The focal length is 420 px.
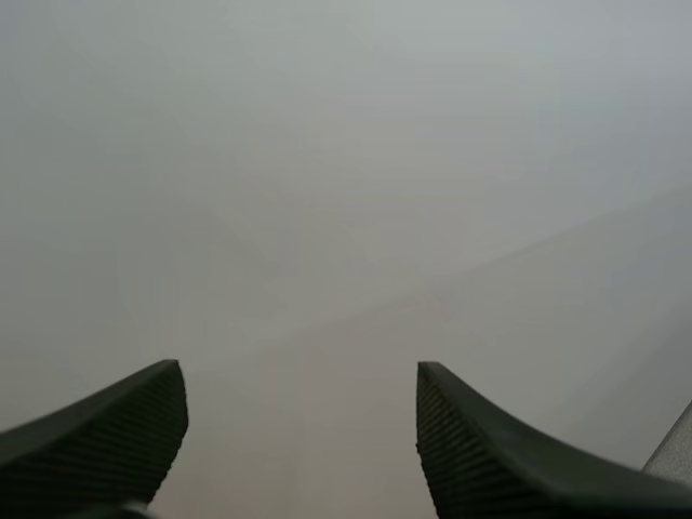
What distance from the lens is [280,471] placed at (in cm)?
40.5

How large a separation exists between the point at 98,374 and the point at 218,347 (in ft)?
0.340

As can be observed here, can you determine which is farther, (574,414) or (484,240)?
(574,414)

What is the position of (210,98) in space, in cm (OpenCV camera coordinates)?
(-9.3, -11.1, 28.0)

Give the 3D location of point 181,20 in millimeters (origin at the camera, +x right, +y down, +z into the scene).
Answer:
(-105, -153, 259)

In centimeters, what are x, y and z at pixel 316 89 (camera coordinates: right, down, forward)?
(-2.2, -11.9, 28.5)

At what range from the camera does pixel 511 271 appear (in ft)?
1.129

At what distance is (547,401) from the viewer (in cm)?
39.9

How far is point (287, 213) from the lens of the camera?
1.028ft

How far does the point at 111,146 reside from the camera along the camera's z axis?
0.284 meters

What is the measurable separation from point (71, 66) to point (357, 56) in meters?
0.183

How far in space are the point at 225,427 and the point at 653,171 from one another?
416 millimetres

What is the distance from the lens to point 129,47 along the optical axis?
0.263 m

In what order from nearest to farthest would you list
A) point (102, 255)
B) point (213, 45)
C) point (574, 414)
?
point (213, 45)
point (102, 255)
point (574, 414)

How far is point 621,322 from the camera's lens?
372 mm

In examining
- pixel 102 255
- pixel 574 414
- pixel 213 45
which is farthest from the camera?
pixel 574 414

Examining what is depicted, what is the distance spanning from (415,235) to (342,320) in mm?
93

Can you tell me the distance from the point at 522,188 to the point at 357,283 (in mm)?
147

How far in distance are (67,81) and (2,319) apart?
0.190 metres

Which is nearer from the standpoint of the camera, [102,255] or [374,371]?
[102,255]

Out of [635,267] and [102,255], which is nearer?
[102,255]

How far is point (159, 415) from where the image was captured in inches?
4.00

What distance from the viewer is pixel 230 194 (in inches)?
11.98
